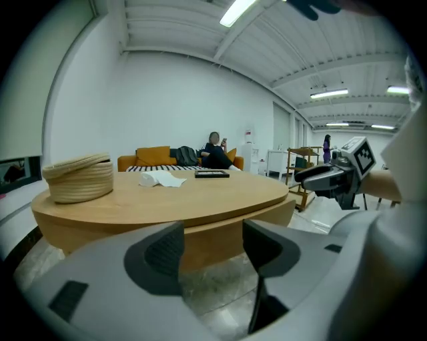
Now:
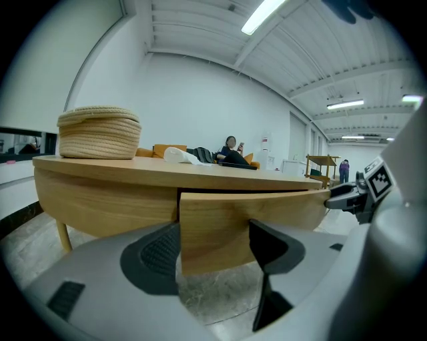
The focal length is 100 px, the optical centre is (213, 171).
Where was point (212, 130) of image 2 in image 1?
[194, 127]
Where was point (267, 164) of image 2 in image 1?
[252, 156]
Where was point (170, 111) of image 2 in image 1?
[149, 112]
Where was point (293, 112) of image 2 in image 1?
[277, 102]
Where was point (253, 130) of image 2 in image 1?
[236, 123]
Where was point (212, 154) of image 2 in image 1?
[196, 151]
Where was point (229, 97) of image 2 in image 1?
[209, 91]
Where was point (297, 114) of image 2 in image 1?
[281, 104]
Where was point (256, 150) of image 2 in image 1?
[240, 144]
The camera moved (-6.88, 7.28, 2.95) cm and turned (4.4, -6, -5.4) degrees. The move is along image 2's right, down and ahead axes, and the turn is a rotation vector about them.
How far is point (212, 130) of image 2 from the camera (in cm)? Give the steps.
Match in image 1: (194, 127)
Lens distortion: small
Corrected for the turn = (194, 127) rotated by (-4.4, 6, 5.4) degrees = (209, 135)
Shift in y = 135 - 130 = 5 px, too small to triangulate
Depth: about 179.3 cm
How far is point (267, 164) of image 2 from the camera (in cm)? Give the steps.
Match in image 1: (252, 156)
Lens distortion: small
Corrected for the turn = (252, 156) rotated by (-4.4, 6, 5.4) degrees = (265, 168)
Shift in y = 168 - 164 = 4 px, too small to triangulate
Depth: about 197.2 cm
